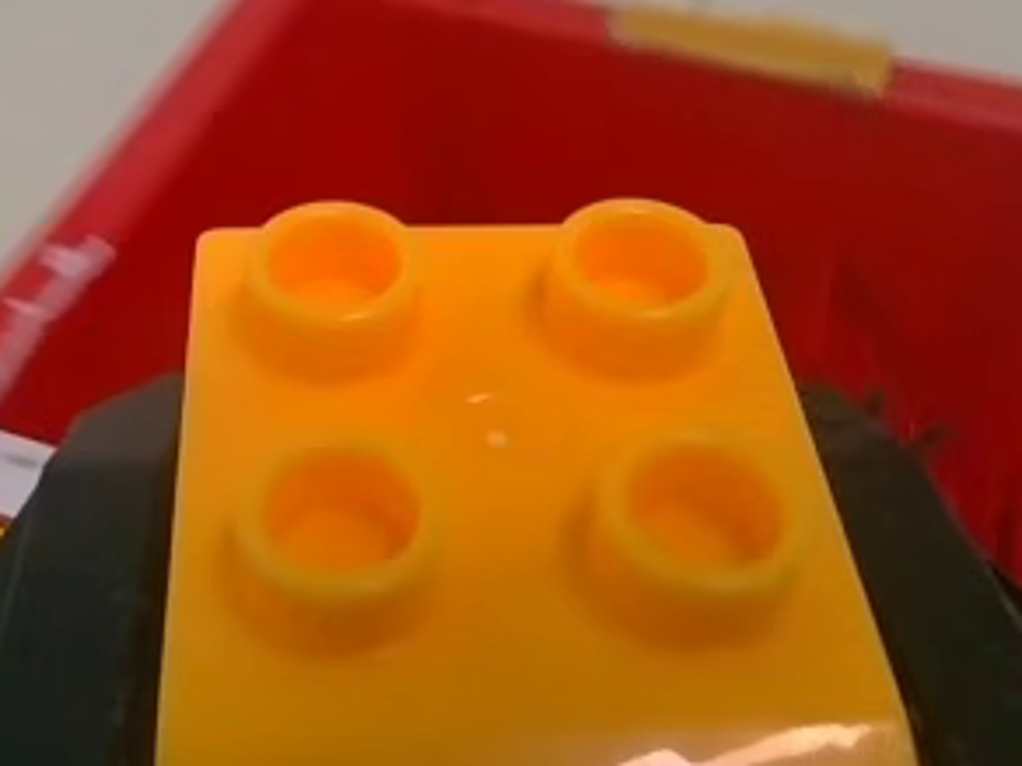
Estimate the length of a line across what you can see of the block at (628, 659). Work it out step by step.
Real size ≈ 3.1 cm
Edges: (166, 659), (883, 659)
Size in the image = 883 - 166 = 717 px
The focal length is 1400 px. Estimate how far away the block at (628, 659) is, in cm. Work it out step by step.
Depth = focal length · real size / size in the image = 1400 · 3.1 / 717 = 6.1 cm
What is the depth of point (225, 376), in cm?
7.3
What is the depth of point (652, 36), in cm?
21.1
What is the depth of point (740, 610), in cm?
6.0
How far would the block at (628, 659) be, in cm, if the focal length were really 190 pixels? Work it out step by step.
Depth = focal length · real size / size in the image = 190 · 3.1 / 717 = 0.8 cm
